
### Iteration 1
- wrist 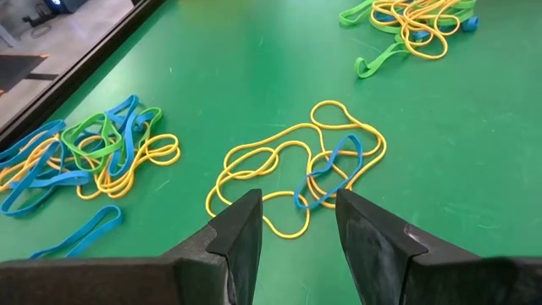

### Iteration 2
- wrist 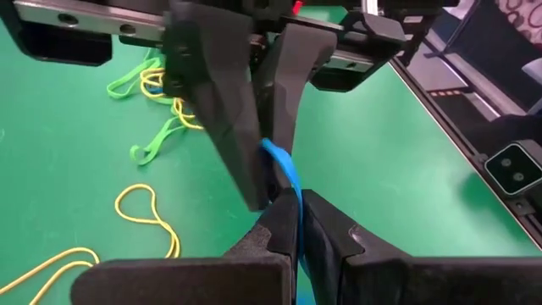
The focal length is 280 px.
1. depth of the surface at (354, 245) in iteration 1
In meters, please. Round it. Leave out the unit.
0.09
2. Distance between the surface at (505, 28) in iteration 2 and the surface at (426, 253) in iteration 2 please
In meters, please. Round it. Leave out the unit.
2.24
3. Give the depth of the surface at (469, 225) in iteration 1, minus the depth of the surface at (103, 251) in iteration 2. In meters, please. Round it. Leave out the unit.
-0.04
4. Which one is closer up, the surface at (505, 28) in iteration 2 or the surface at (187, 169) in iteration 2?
surface at (187, 169) in iteration 2
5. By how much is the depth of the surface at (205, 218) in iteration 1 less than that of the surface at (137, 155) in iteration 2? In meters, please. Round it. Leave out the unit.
0.05
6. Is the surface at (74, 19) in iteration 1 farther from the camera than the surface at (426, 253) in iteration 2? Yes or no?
yes
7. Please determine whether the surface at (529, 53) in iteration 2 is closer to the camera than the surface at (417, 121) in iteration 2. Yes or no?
no
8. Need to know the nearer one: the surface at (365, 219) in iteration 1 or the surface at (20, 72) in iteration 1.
surface at (365, 219) in iteration 1
